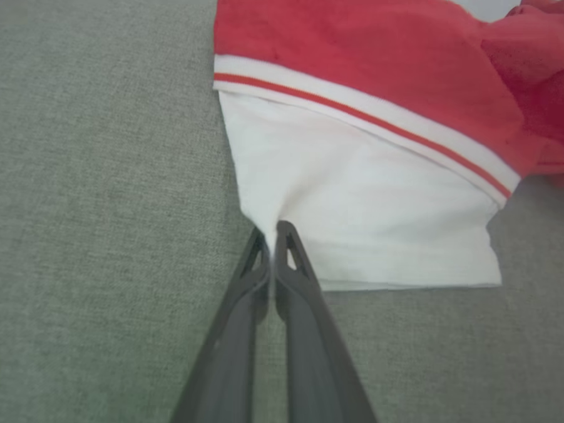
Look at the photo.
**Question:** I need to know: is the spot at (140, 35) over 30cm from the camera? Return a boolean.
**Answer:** false

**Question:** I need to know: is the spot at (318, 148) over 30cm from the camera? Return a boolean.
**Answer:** false

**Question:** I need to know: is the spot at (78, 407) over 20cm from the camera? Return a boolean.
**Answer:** false

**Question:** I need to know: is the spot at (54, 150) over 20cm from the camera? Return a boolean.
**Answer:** false

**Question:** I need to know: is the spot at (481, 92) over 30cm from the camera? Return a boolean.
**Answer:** false

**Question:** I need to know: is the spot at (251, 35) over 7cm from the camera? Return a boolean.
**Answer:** true

